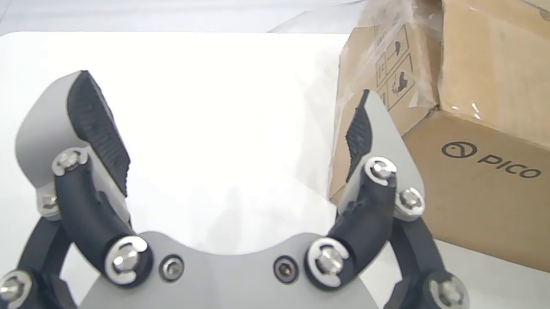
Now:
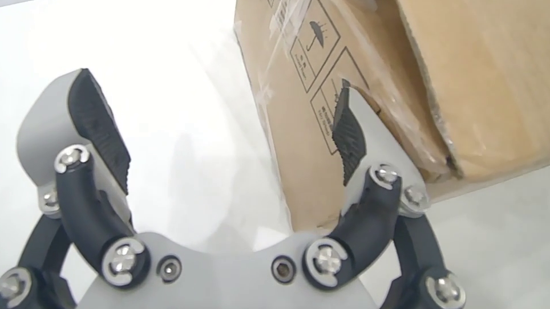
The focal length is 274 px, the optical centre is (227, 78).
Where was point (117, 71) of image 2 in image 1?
[219, 112]
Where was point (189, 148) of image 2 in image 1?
[271, 203]
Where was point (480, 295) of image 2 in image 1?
out of view
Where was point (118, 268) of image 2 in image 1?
on the gripper
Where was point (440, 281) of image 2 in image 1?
on the gripper
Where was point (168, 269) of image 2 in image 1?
on the gripper
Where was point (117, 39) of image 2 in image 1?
[223, 83]
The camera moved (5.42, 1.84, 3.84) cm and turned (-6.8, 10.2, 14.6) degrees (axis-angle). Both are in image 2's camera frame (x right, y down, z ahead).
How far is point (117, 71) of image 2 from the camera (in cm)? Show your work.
Match in image 1: (219, 112)
Lens distortion: small
With the camera's turn undone = (219, 112) rotated by (6.8, -10.2, -14.6) degrees = (175, 87)
Parallax in x = 175 - 117 = 58 px
Pixels from centre = 175 - 227 = -52 px
Depth = (focal length × move right - pixels from centre × move ahead) / parallax = (274 × 5.42 - (-52) × 3.84) / 58 = (1485.08 - (-199.68)) / 58 = 1684.76 / 58 = 29.0 cm
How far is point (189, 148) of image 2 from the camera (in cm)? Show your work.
Match in image 1: (271, 203)
Lens distortion: small
With the camera's turn undone = (271, 203) rotated by (6.8, -10.2, -14.6) degrees = (246, 156)
Parallax in x = 246 - 189 = 57 px
Pixels from centre = 246 - 227 = 19 px
Depth = (focal length × move right - pixels from centre × move ahead) / parallax = (274 × 5.42 - 19 × 3.84) / 57 = (1485.08 - 72.96) / 57 = 1412.12 / 57 = 24.8 cm
